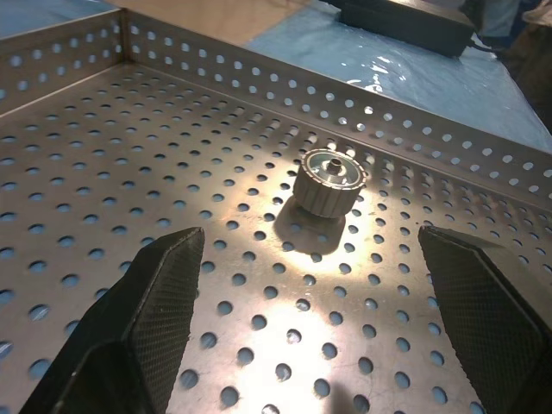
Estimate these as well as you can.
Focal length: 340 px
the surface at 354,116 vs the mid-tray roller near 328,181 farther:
surface at 354,116
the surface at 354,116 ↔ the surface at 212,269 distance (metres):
0.169
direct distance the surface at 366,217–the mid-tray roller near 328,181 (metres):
0.042
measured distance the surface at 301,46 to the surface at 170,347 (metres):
0.422
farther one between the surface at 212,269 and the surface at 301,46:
surface at 301,46
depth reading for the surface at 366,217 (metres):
0.202
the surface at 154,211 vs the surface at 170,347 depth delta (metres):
0.098
